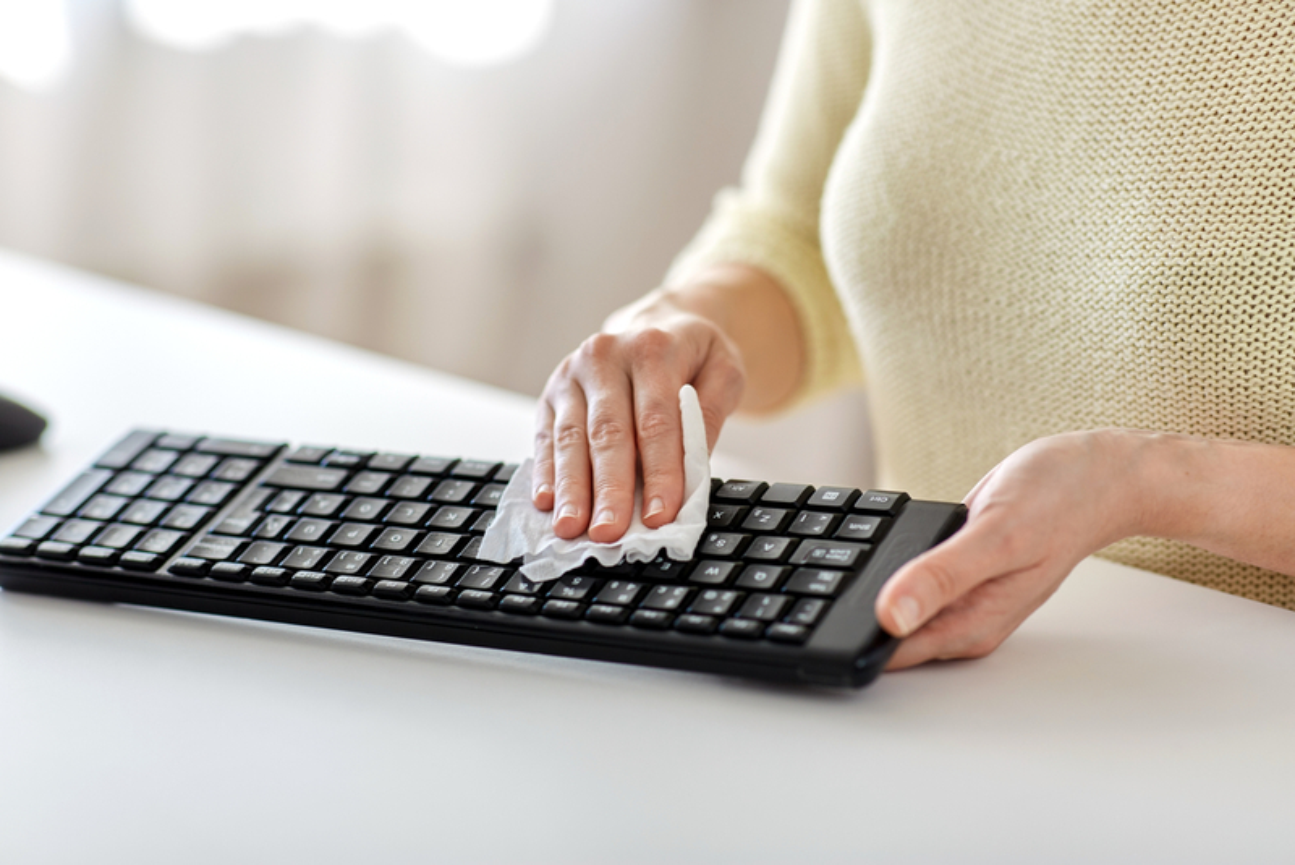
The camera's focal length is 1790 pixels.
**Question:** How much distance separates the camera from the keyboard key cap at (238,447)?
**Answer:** about 822 mm

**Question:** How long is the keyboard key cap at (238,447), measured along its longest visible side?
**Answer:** about 37 mm

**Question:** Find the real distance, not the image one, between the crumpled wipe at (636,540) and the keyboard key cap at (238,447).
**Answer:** about 225 mm

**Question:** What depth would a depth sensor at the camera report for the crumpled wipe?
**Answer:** about 697 mm

